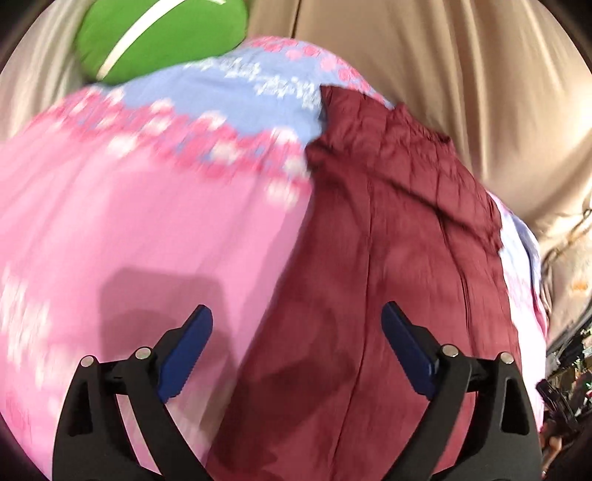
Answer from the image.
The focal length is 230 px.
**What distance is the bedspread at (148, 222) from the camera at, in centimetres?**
14.8 cm

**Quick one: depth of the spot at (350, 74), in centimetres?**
38.2 cm

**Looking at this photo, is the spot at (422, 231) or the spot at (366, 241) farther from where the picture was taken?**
The spot at (422, 231)

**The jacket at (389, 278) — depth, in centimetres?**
18.9 cm

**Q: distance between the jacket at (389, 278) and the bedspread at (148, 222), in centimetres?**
20.5 cm

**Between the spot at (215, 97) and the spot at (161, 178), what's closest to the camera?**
The spot at (161, 178)

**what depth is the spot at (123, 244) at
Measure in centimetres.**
12.9 cm

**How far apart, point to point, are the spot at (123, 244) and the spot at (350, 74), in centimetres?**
50.1 cm

